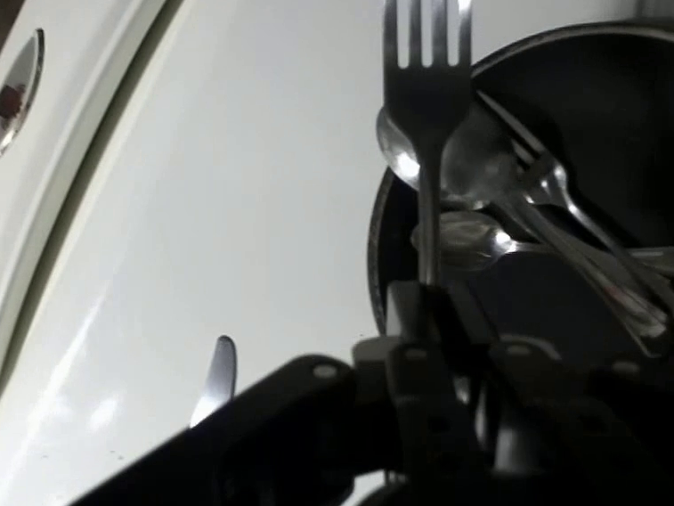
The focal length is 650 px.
Guess how far the fork at pixel <427, 114> is from the lens. Use inches. Leave out the unit. 7.0
Is the surface at <16, 338> nearer to the camera than the surface at <411, 294>, or the other way round? surface at <411, 294>
Depth to the surface at <198, 36>, please. Use inches. Leave out the unit. 13.0
Taking 2 in as the threshold, is the surface at <225, 431> beyond it from the camera? Yes
Could you tell me how far apart the surface at <411, 294> and the fork at pixel <427, 114> really are, in inches? Leave out the unit. 2.0
Which is closest to the camera between the surface at <185, 114> and the surface at <518, 351>? surface at <518, 351>
What is the true 3D distance from the surface at <518, 351> to the surface at <185, 114>, in inches? Leave out the unit. 9.6
